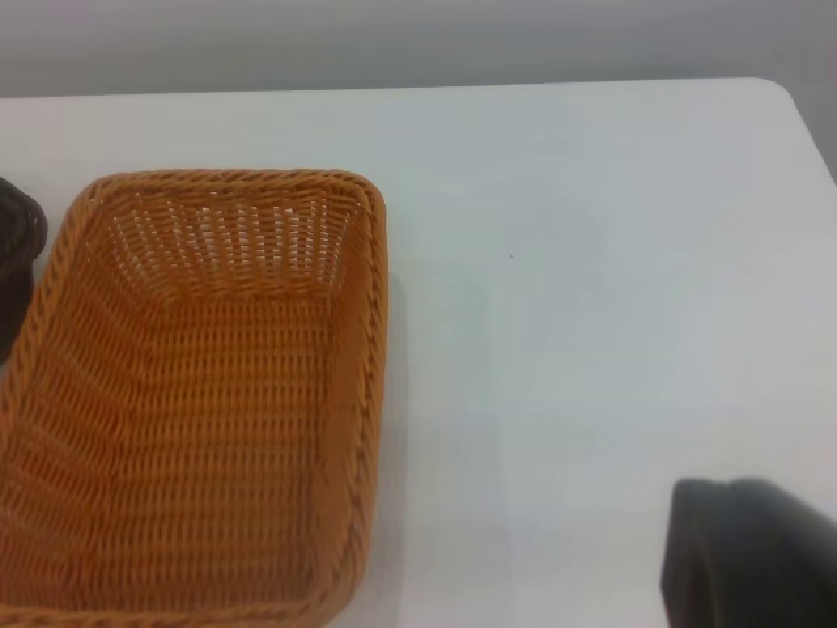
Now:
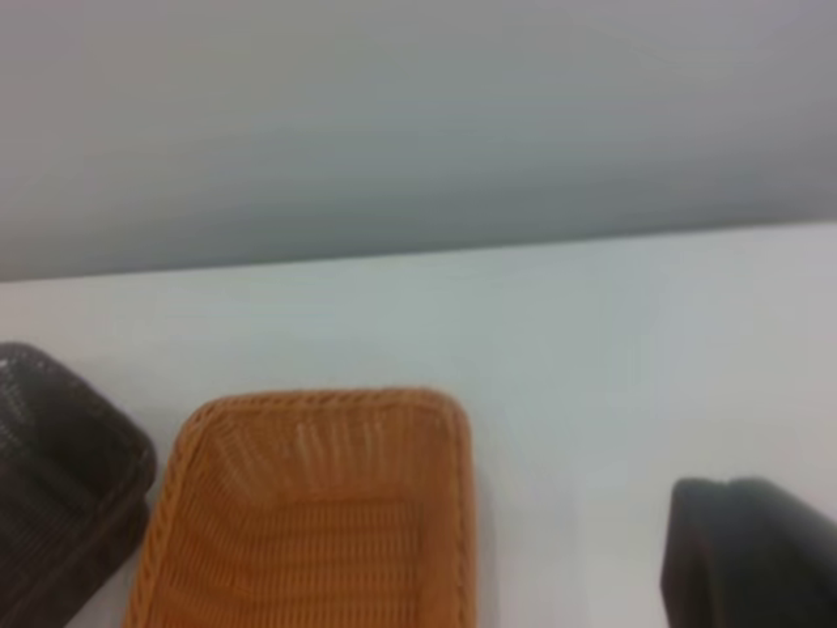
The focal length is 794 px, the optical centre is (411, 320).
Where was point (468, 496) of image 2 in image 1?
[381, 266]
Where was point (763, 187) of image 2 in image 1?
[679, 39]
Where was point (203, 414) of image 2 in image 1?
[98, 187]
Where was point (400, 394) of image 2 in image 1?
[313, 175]
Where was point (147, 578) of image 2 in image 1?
[34, 330]
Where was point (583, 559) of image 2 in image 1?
[492, 347]
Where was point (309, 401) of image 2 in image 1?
[215, 179]
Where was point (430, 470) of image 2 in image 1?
[342, 257]
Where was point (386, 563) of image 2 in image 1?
[294, 349]
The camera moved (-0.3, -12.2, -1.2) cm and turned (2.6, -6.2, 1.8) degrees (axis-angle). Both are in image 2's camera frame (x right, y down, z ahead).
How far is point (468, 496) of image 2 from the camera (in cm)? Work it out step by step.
Match in image 1: (381, 266)
Lens distortion: small
Corrected for the turn = (381, 266) rotated by (-2.6, 6.2, -1.8) degrees = (466, 302)
Disparity in y = 302 - 496 = -194 px
Pixels from centre = 302 - 320 = -18 px
Depth = (focal length × move down - pixels from centre × move ahead) / disparity = (794 × (-12.2) - (-18) × (-1.2)) / (-194) = (-9686.8 - 21.6) / (-194) = -9708.4 / (-194) = 50.0 cm
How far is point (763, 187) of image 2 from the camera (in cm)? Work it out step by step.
Match in image 1: (679, 39)
Lens distortion: small
Corrected for the turn = (679, 39) rotated by (-2.6, 6.2, -1.8) degrees = (765, 58)
Disparity in y = 58 - 187 = -129 px
Pixels from centre = 58 - 320 = -262 px
Depth = (focal length × move down - pixels from centre × move ahead) / disparity = (794 × (-12.2) - (-262) × (-1.2)) / (-129) = (-9686.8 - 314.4) / (-129) = -10001.2 / (-129) = 77.5 cm
